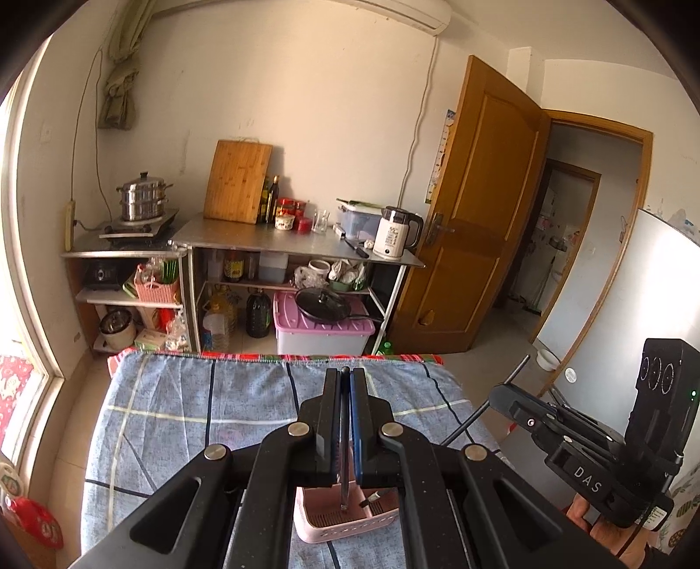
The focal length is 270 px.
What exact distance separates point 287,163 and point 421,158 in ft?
2.706

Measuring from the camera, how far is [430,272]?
1.492 metres

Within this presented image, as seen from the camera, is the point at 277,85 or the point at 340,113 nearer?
the point at 277,85

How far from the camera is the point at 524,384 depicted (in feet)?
5.971

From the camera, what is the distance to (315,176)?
1378 mm

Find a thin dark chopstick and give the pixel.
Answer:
(345, 437)

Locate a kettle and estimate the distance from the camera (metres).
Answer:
(396,236), 1.201 metres

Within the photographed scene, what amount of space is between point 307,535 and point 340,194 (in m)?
1.541

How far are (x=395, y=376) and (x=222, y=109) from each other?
149.5 centimetres

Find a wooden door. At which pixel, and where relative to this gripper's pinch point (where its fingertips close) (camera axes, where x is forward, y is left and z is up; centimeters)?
(477,209), offset (120.8, -74.6, 58.6)

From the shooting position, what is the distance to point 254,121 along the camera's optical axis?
112.0 centimetres

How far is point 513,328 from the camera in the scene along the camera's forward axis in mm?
2670

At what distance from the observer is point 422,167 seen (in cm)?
149.6

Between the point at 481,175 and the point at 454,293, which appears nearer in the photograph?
the point at 481,175

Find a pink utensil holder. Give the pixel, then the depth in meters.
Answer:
(315, 532), 0.228 meters

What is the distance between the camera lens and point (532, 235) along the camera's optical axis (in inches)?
106.81

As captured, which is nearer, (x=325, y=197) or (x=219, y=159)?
(x=219, y=159)

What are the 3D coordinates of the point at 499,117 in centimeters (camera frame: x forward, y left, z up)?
(104.2, -85.4, 105.2)

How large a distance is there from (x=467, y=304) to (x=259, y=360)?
156.9 centimetres

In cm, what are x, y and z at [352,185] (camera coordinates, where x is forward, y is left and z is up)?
(145.8, -3.2, 70.5)

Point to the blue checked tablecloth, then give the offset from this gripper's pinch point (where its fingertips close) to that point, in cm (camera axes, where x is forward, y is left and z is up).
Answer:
(197, 416), offset (26.0, 26.1, -15.8)

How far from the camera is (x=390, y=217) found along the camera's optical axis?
1184 millimetres

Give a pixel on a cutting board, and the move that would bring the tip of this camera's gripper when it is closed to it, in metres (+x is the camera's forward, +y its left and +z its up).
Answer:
(238, 181), offset (1.094, 0.571, 0.689)
